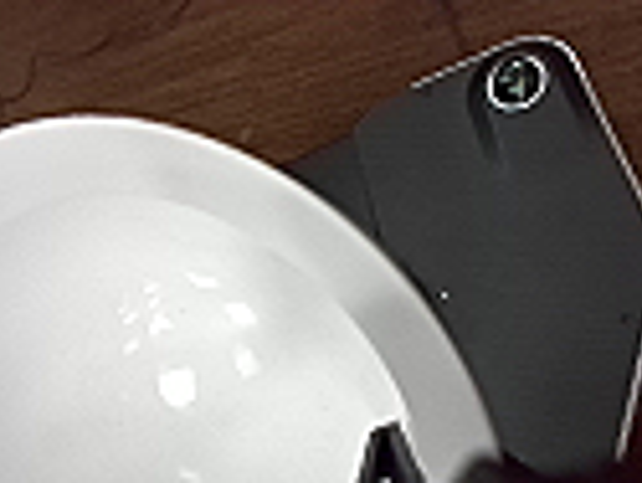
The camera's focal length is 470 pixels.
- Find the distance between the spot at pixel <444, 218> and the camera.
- 44.0cm
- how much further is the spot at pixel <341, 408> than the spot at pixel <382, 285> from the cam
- 2.3cm
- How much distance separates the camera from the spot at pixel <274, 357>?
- 14.7cm
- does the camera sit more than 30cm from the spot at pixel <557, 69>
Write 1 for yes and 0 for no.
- 1
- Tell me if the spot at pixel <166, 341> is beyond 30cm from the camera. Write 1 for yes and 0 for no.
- 0
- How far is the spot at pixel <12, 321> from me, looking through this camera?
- 15.6cm
